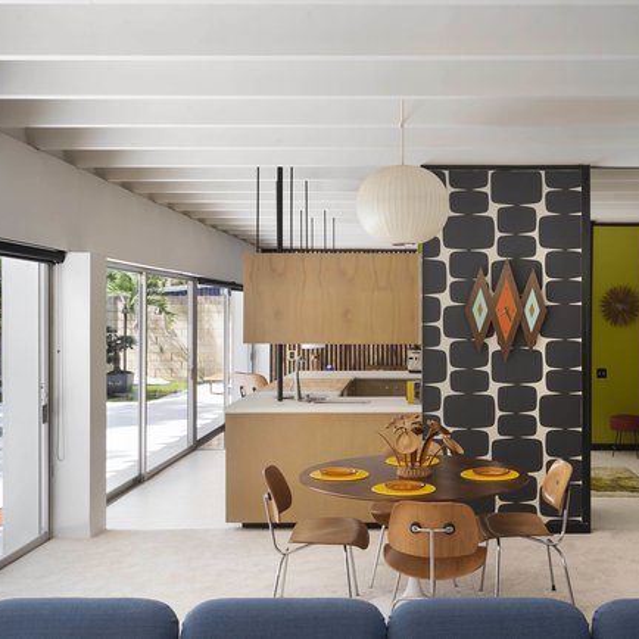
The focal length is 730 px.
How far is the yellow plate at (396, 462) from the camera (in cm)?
430.5
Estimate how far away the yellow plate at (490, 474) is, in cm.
394.1
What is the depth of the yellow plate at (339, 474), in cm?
393.2
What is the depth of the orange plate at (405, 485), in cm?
370.0
